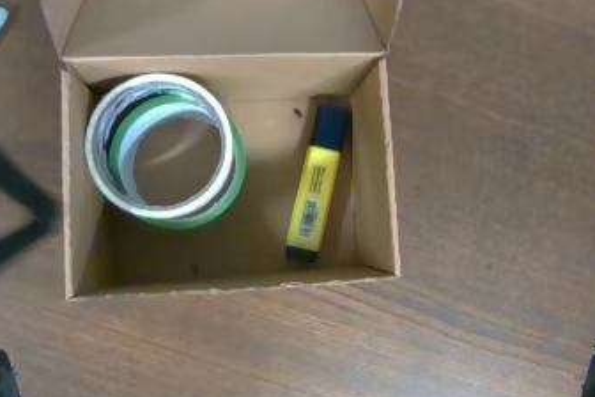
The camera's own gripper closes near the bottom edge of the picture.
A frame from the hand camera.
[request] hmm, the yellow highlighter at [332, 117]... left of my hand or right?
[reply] right
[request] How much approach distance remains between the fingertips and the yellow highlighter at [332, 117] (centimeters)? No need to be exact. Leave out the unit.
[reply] 34
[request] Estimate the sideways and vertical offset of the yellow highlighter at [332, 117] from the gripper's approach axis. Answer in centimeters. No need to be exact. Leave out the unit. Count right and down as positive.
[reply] (2, 7)
